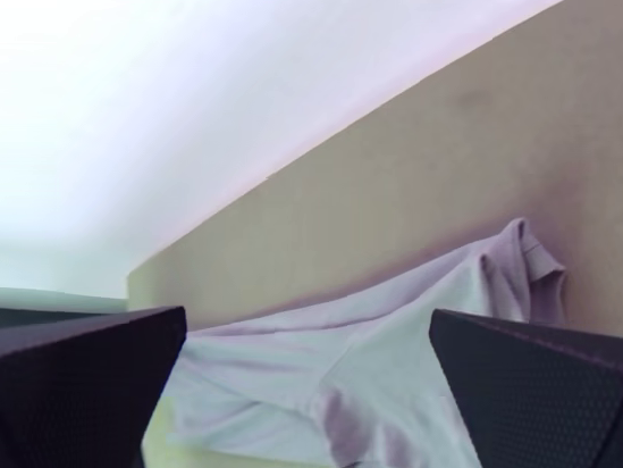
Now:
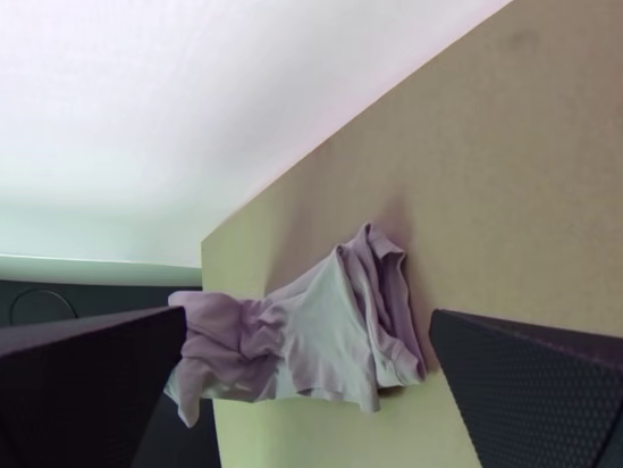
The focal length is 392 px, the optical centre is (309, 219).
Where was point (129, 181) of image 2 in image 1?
[53, 217]
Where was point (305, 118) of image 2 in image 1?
[234, 164]
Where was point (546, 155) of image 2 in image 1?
[492, 230]
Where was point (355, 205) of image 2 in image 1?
[283, 262]
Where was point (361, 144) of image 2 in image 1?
[291, 198]
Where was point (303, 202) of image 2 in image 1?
[229, 251]
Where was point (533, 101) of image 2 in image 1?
[482, 170]
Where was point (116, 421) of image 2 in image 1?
on the gripper
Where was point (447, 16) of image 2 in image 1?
[393, 65]
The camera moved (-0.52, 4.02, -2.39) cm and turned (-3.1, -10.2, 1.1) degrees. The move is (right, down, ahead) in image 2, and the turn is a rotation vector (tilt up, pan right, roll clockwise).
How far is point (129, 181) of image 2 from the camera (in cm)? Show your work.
Same point in image 1: (53, 217)
Lens distortion: too large to triangulate
Depth ≈ 65.6 cm
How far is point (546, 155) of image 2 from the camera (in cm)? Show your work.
Same point in image 1: (492, 230)
Lens distortion: too large to triangulate
Depth ≈ 25.3 cm
